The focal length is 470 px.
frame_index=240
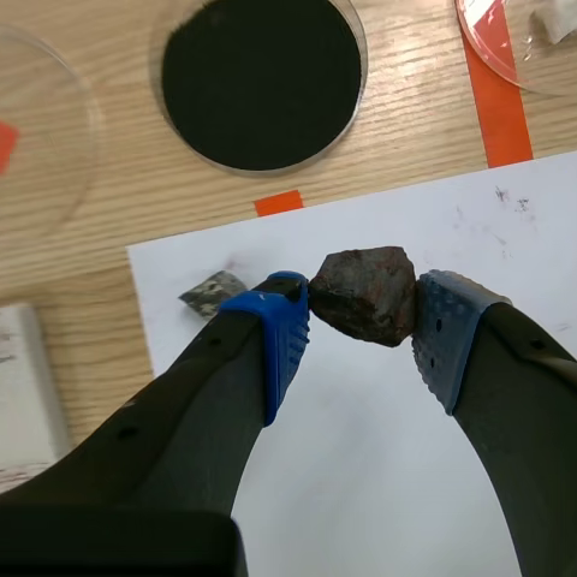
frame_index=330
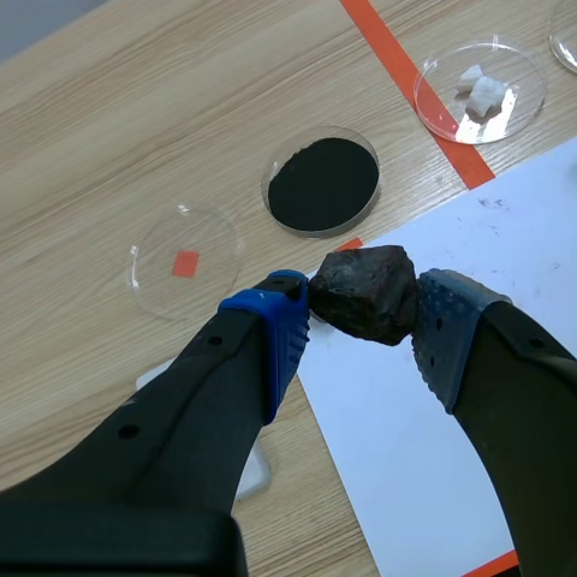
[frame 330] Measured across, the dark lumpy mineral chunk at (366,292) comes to 3.2 centimeters.
